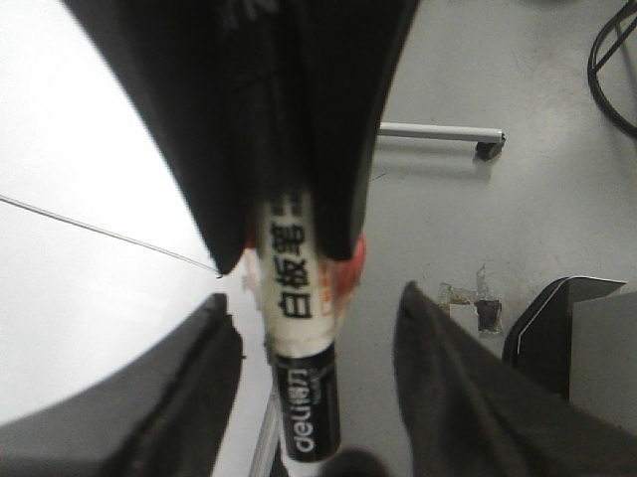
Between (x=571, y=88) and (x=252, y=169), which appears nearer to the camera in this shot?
(x=252, y=169)

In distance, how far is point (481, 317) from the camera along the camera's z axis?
1058 mm

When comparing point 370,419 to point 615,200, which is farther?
point 615,200

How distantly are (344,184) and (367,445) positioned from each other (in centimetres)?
99.1

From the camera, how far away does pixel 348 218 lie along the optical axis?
0.305 feet

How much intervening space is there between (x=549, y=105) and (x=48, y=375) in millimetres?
1267

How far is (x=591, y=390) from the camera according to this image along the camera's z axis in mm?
691

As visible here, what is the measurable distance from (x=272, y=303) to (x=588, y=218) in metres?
1.17

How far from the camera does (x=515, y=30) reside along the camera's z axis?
1369 mm

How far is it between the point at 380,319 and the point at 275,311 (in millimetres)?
1022

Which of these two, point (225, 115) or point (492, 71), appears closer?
point (225, 115)

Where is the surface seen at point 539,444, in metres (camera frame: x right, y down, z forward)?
(0.028, 0.029, 0.063)

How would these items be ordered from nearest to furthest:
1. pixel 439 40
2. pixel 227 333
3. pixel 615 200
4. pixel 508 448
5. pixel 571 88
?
pixel 508 448
pixel 227 333
pixel 615 200
pixel 571 88
pixel 439 40

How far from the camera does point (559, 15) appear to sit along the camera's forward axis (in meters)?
1.35

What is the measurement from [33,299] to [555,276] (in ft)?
3.37

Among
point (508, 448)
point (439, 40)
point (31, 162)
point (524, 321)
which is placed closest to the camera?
point (508, 448)

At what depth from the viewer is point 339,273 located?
108 millimetres

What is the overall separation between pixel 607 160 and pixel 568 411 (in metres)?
1.26

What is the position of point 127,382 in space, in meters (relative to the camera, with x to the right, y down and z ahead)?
(-0.034, 0.029, 0.086)

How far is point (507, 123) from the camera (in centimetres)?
125.4

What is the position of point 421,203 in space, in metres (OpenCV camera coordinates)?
(0.255, -0.033, 1.217)

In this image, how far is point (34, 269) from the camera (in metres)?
0.29

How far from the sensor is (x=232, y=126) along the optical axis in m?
0.08
